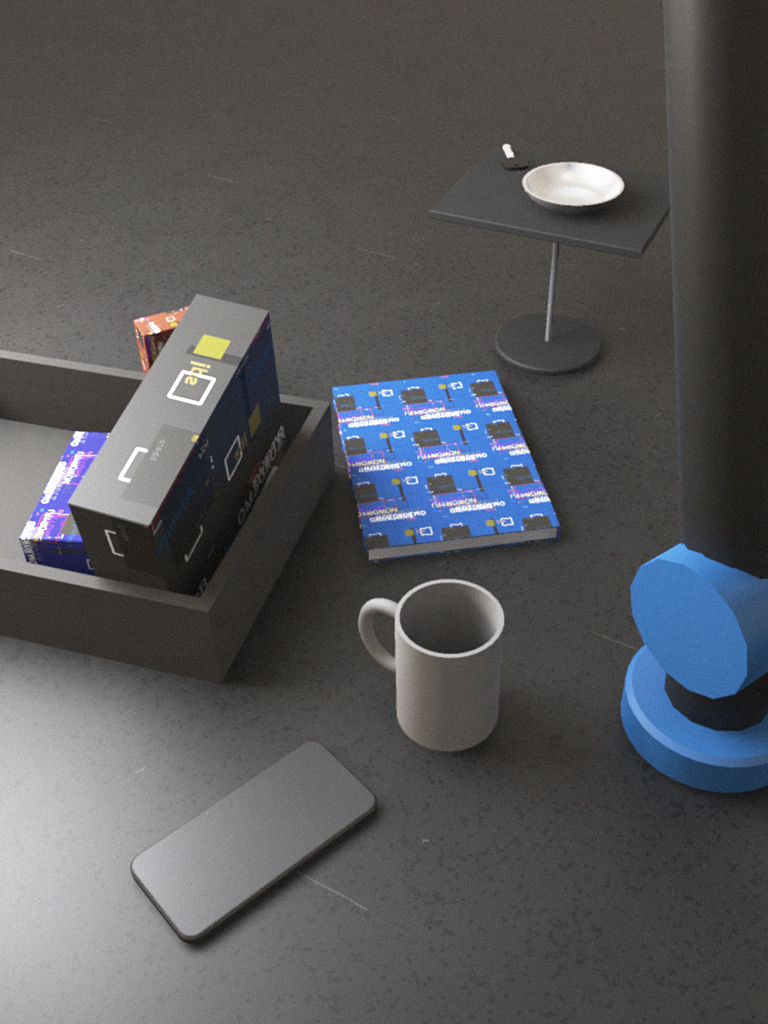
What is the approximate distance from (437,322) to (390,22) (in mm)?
999

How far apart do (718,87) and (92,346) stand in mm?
798

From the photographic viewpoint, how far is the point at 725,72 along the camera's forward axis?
1.743 ft

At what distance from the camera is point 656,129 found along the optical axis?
5.219ft

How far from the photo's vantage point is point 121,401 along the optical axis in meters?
1.026

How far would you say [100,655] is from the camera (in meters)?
0.851

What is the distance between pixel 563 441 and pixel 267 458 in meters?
0.283

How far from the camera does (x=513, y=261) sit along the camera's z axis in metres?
1.308

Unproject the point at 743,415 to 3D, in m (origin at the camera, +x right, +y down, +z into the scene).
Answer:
(0.194, -0.052, 0.615)

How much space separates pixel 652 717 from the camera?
29.71 inches

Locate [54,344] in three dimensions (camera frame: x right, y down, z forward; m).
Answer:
(-0.345, -0.175, 1.192)

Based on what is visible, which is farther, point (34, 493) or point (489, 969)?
point (34, 493)

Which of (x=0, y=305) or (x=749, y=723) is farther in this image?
(x=0, y=305)

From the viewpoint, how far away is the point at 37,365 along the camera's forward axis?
3.373 feet

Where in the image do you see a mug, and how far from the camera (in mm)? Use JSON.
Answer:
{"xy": [437, 682], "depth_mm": 736}

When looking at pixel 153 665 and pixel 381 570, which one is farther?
pixel 381 570

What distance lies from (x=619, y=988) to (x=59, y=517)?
20.03 inches

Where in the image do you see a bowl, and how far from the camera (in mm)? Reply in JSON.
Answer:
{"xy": [572, 187], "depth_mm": 1063}

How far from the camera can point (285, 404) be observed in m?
0.972
